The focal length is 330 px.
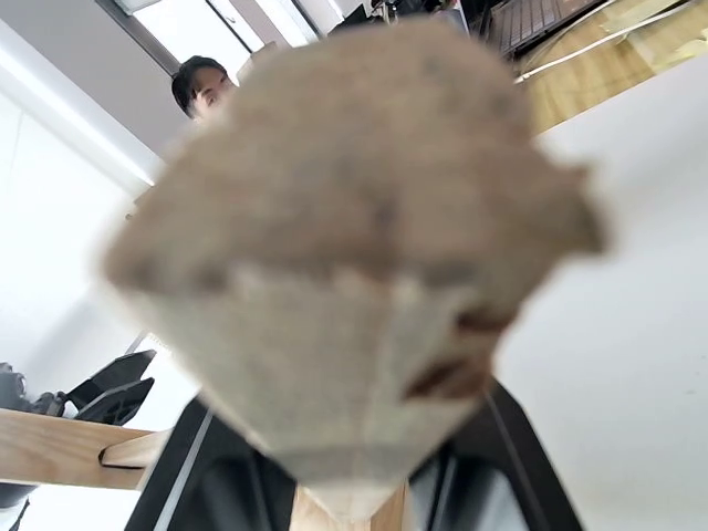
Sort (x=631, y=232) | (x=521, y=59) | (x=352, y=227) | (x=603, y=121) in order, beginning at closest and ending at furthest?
(x=352, y=227), (x=631, y=232), (x=603, y=121), (x=521, y=59)

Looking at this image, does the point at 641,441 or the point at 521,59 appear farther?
the point at 521,59

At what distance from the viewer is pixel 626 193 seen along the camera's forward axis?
24.8cm

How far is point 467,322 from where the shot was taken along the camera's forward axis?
1.84 inches

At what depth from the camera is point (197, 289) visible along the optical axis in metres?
0.042

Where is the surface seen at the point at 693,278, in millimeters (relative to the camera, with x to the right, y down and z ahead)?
(189, -4, 185)

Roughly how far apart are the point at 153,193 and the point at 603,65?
20.51 inches

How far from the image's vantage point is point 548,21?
545mm

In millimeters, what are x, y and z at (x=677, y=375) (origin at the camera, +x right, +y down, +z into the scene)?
(159, 44, 163)

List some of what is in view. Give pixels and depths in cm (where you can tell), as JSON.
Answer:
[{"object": "wall", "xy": [55, 221]}, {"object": "leg", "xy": [354, 254], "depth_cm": 4.2}]

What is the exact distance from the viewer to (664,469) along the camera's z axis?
5.74 inches

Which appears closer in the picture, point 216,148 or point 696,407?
point 216,148

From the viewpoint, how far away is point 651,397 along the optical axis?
0.165 metres

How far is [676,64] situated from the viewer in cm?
30.5

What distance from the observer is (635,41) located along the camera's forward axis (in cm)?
37.2

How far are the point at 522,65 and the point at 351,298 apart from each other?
647mm

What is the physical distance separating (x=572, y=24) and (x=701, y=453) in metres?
0.617

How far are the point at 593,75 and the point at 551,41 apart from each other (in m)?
0.188
